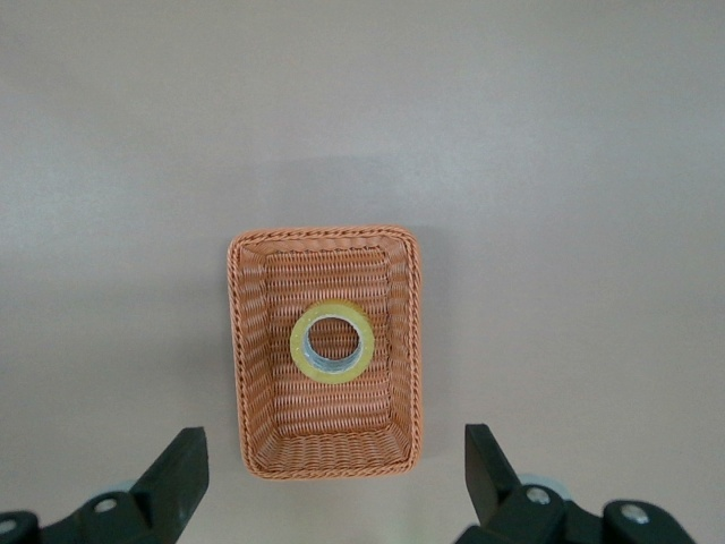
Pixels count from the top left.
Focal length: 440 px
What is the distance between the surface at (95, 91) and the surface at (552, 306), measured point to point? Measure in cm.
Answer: I'd say 68.9cm.
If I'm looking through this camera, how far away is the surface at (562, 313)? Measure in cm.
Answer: Depth: 62.4cm.
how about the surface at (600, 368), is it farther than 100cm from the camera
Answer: No
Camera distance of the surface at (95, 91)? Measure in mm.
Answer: Estimated at 575mm.
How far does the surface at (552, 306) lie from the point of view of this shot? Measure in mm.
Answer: It's roughly 623mm from the lens.
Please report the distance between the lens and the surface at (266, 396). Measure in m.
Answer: I'd say 0.623m.
